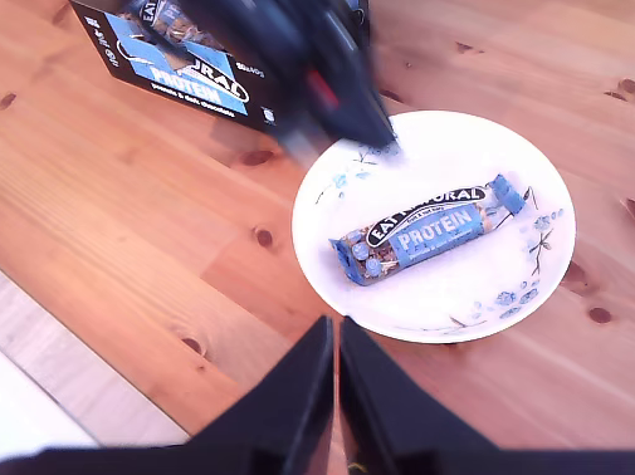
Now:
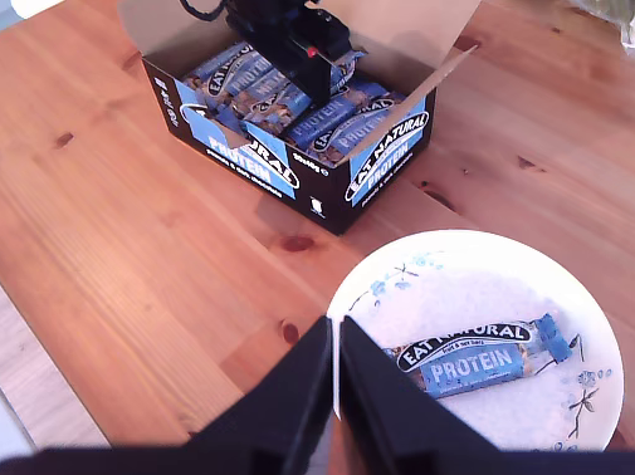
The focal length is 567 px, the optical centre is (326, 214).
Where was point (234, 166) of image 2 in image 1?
[182, 95]
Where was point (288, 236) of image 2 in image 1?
[247, 153]
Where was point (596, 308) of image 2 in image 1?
[542, 158]
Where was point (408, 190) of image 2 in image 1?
hidden
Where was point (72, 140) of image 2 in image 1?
[15, 99]
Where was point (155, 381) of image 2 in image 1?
[141, 302]
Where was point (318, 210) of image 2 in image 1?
[271, 119]
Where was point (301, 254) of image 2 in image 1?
[261, 166]
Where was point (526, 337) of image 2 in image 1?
[481, 196]
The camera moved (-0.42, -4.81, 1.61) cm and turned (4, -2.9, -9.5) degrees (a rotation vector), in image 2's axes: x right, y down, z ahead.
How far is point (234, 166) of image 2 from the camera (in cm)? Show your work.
In image 1: (182, 95)
Lens distortion: small
With the camera's turn undone = (182, 95) rotated by (-4, 2.9, 9.5) degrees = (232, 118)
Parallax in y = 118 - 166 = -48 px
Pixels from centre = 118 - 214 = -96 px
Depth = (focal length * move down - pixels from centre * move ahead) / parallax = (567 * (-4.81) - (-96) * 1.61) / (-48) = (-2727.27 - (-154.56)) / (-48) = -2572.71 / (-48) = 53.6 cm
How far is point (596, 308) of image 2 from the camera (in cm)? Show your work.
In image 1: (542, 158)
Lens distortion: small
With the camera's turn undone = (542, 158) rotated by (-4, 2.9, 9.5) degrees = (578, 236)
Parallax in y = 236 - 308 = -72 px
Pixels from centre = 236 - 214 = 22 px
Depth = (focal length * move down - pixels from centre * move ahead) / parallax = (567 * (-4.81) - 22 * 1.61) / (-72) = (-2727.27 - 35.42) / (-72) = -2762.69 / (-72) = 38.4 cm
